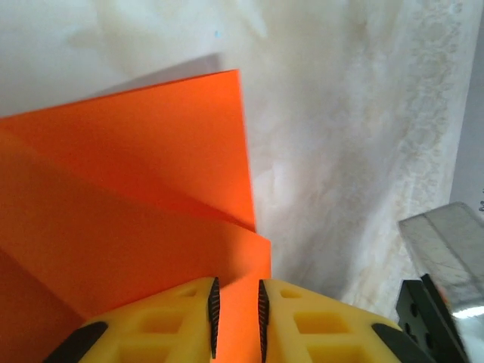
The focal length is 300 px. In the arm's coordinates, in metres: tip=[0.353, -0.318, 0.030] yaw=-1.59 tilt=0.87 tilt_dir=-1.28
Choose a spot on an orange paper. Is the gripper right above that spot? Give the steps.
Orange paper: pixel (126, 200)
Spot straight below the gripper: (216, 280)
Gap right in the picture ≈ -0.029 m
Gap up in the picture ≈ 0.033 m
Picture right, in the arm's axes = (cos(yaw), sin(yaw)) = (cos(-1.59), sin(-1.59)) = (-0.019, -1.000)
Picture up, in the arm's axes = (-sin(yaw), cos(yaw)) = (1.000, -0.019)
Move = gap right · picture right + gap up · picture up = -0.029 · (-0.019, -1.000) + 0.033 · (1.000, -0.019) = (0.034, 0.028) m
Target = tip + move = (0.353, -0.318) + (0.034, 0.028) = (0.387, -0.290) m
Distance to move = √(0.034² + 0.028²) = 0.044 m
Lined up (within 0.02 m)? 0.044 ≥ 0.02, so no
